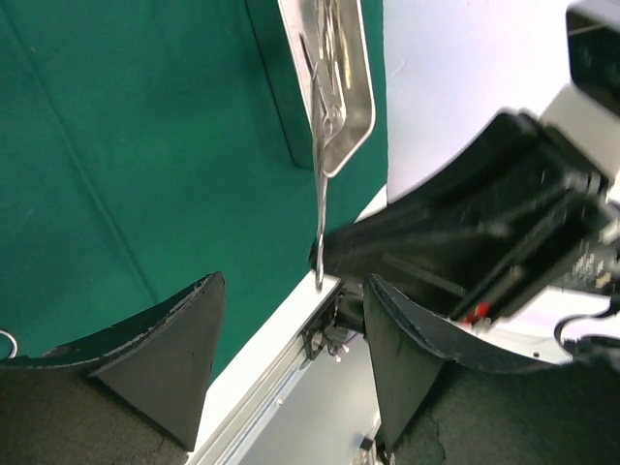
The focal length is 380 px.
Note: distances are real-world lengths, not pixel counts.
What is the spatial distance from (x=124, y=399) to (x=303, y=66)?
0.45m

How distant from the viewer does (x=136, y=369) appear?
7.4cm

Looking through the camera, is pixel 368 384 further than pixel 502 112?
Yes

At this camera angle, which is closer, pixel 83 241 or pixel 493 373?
pixel 493 373

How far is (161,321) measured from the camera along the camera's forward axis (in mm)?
93

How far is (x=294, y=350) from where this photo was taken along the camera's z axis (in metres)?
0.56

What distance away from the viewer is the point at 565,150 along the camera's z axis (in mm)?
161

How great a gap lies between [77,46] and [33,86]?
0.04 metres

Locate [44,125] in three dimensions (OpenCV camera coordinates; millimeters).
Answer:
(-168, -71, 239)

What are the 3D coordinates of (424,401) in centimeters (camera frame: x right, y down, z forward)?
(2.2, 3.2, 7.3)

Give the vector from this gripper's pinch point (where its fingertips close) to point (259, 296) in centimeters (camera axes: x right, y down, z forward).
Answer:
(-5.4, 5.6, 31.3)

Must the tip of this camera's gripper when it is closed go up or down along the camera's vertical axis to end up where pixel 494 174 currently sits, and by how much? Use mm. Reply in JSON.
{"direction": "up", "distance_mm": 47}

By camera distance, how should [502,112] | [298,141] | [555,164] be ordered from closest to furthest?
[555,164]
[502,112]
[298,141]

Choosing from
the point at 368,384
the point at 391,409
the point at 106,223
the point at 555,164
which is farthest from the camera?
the point at 368,384

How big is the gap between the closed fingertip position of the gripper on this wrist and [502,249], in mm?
100

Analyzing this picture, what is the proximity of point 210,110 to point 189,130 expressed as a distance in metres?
0.03

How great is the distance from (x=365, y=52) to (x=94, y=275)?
432 mm

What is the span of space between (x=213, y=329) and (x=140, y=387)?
2.25 inches

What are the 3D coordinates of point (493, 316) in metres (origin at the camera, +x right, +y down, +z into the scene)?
(0.096, 0.041, 0.196)

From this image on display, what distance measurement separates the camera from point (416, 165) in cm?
77.1

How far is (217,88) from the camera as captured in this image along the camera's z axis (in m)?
0.35

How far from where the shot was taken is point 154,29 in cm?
28.9

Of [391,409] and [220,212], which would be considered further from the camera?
[220,212]

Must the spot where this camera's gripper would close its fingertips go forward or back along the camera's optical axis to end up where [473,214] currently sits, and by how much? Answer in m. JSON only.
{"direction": "forward", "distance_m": 0.020}

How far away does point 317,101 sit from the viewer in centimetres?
48.6

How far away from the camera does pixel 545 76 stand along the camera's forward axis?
582 mm
